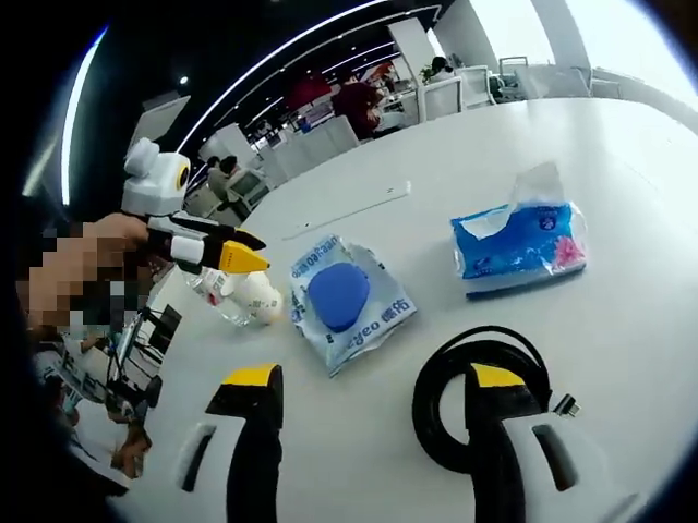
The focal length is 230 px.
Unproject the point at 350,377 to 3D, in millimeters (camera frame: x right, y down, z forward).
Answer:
(-19, 110, 206)

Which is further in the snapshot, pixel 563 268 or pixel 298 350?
pixel 298 350

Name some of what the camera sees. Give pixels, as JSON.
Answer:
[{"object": "black cable coil", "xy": [433, 408]}]

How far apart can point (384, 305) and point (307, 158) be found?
4.078 ft

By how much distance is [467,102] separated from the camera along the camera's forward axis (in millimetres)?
1633

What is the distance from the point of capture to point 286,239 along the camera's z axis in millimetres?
520

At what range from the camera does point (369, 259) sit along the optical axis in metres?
0.290

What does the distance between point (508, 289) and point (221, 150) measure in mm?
5421

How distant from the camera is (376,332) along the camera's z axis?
20.7cm

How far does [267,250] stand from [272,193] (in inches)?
28.46

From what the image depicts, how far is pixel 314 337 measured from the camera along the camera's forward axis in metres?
0.249

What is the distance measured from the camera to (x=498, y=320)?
179 millimetres

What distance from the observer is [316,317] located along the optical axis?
0.910 feet

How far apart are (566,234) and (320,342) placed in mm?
288

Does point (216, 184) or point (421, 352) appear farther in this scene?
point (216, 184)

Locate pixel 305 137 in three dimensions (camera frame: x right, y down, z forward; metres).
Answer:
(-0.364, -0.729, 1.134)

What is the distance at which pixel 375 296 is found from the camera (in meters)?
0.250

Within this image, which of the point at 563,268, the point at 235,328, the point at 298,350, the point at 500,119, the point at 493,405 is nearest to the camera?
the point at 493,405
